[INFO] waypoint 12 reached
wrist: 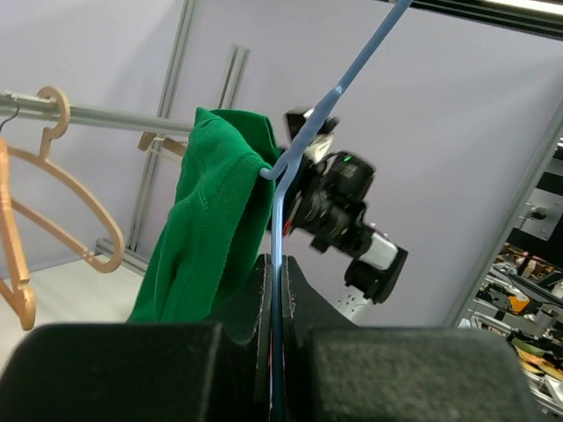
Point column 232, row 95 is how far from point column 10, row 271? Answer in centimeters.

I'd say 66.3 cm.

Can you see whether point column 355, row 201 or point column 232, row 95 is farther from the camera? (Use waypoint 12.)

It would be point column 232, row 95.

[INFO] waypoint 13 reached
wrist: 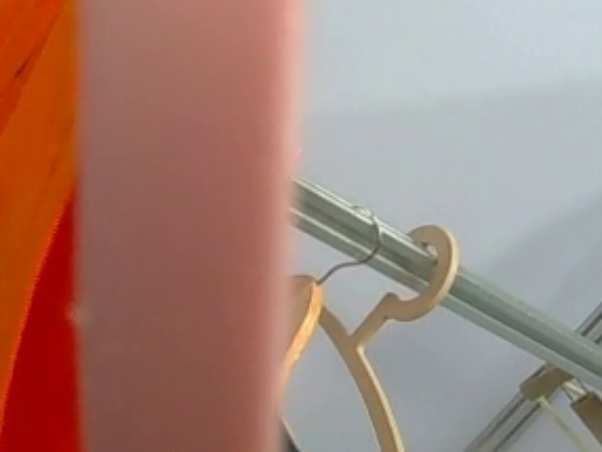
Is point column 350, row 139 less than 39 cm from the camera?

no

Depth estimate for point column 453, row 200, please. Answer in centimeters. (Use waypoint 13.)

It's roughly 103.4 cm from the lens.

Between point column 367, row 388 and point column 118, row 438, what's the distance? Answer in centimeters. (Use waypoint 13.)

Somewhere around 57.8 cm.

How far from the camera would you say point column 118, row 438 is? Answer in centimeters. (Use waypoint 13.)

Approximately 6.0 cm.

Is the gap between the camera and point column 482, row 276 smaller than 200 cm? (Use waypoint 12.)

yes

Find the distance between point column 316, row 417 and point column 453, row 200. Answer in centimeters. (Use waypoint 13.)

My estimate is 34.6 cm.

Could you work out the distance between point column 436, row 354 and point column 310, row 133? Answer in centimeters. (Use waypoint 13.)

38.6 cm

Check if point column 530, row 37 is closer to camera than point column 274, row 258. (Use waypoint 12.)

no

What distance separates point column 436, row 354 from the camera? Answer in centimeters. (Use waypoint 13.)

The depth is 112.6 cm.

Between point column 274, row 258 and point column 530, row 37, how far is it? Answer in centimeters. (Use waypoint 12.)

Around 90.3 cm, point to point.

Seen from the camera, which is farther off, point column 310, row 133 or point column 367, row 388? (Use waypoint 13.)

Point column 310, row 133 lies farther out.

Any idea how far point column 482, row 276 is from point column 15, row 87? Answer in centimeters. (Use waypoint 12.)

They're about 115.9 cm apart.

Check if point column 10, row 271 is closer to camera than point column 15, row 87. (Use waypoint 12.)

yes

